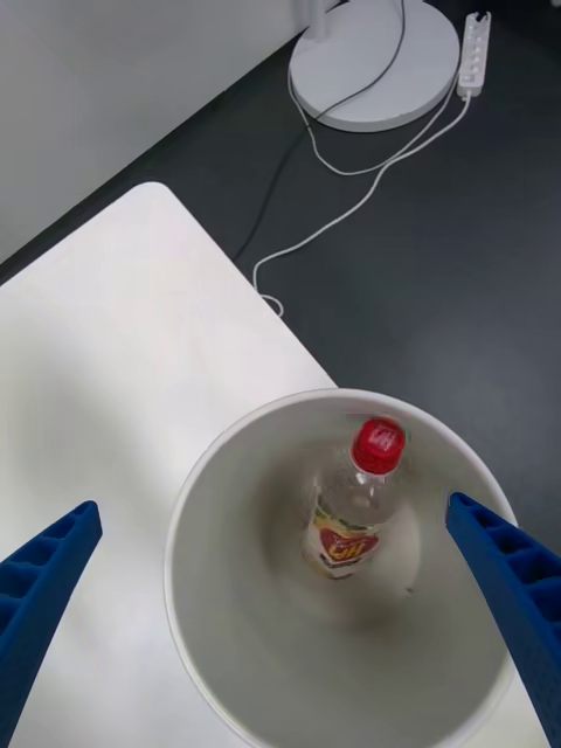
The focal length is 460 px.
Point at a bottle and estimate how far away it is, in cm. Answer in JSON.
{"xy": [355, 494], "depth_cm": 34.5}
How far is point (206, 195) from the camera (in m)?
1.60
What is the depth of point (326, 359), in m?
1.32
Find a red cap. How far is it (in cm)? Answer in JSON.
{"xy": [376, 445], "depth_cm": 30.7}
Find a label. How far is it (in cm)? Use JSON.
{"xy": [355, 546], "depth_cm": 36.2}
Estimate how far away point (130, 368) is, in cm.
59.0
